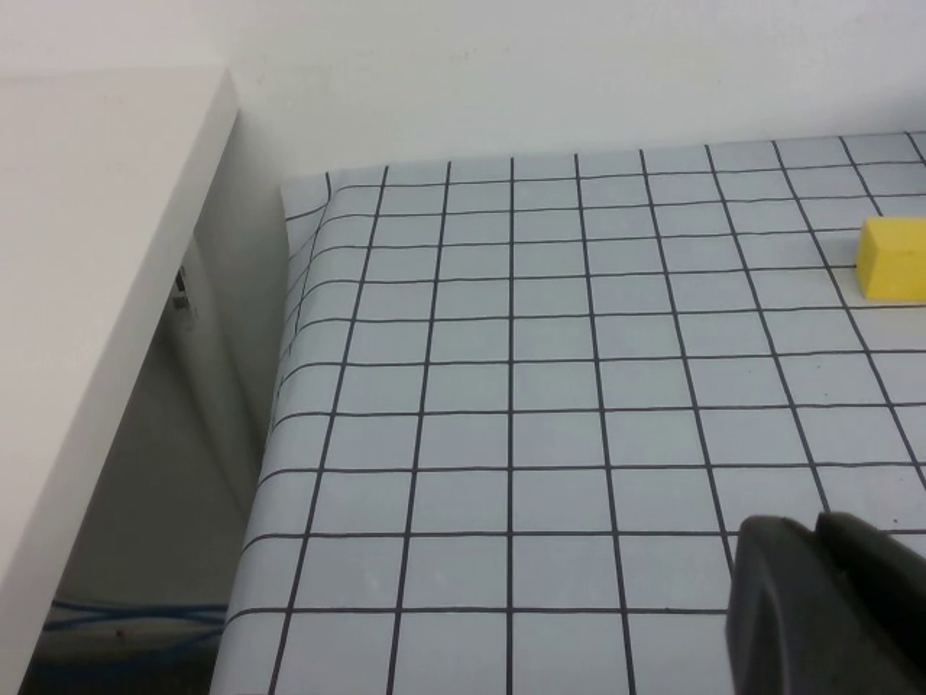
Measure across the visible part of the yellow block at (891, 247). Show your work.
Actual size ≈ 4.8 cm
Opposite edges: (891, 217), (891, 298)
Size in pixels = 298 - 217 = 81 px
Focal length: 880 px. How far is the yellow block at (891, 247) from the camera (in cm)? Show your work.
Depth = focal length · actual size / size in pixels = 880 · 4.8 / 81 = 52.1 cm
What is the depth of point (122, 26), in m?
0.623
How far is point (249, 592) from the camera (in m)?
0.396
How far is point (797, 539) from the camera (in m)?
0.105
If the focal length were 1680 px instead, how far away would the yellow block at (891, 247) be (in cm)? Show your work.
Depth = focal length · actual size / size in pixels = 1680 · 4.8 / 81 = 99.6 cm
